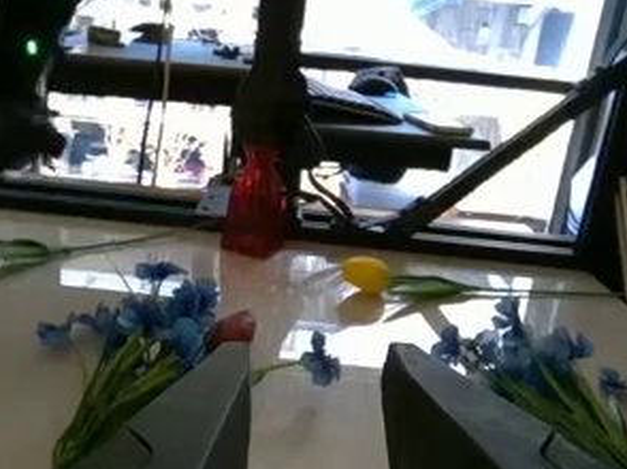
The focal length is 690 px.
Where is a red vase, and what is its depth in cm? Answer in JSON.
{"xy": [259, 207], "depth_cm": 69.8}
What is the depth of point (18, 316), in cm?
52.1
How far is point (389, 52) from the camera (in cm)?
344.4
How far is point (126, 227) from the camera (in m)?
0.746
